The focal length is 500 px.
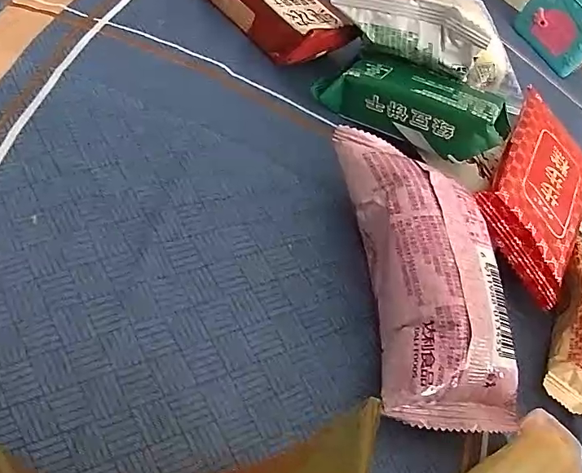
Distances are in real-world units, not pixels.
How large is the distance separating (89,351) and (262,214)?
75 millimetres

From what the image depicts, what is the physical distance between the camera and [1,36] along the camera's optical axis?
0.562ft

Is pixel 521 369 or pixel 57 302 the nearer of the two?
pixel 57 302

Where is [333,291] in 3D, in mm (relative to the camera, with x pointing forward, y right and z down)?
(167, 14, 18)

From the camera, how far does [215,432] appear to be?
12.7cm

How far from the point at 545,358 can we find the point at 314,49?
166 mm

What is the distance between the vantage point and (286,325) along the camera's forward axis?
153mm

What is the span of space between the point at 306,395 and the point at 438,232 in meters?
0.065

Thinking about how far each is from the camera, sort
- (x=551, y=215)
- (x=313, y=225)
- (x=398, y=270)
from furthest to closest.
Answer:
(x=551, y=215), (x=313, y=225), (x=398, y=270)

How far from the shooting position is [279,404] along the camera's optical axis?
0.456 feet

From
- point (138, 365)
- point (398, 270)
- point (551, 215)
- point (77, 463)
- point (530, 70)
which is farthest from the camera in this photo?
point (530, 70)

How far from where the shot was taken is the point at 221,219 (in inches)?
6.43

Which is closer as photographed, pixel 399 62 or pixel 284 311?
pixel 284 311

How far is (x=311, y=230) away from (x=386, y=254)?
3.0 centimetres

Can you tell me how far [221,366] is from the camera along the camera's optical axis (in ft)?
0.451

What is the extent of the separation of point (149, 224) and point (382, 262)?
0.075 m

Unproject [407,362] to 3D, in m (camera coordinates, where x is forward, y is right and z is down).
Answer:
(0.140, 0.035, 0.034)

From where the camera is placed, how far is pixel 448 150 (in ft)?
0.669

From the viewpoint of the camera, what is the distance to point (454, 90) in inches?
8.08

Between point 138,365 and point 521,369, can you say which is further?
point 521,369

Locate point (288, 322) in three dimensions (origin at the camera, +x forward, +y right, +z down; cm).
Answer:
(15.4, -0.1, 2.6)

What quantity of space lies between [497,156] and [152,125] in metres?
0.147

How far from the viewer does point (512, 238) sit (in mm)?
198
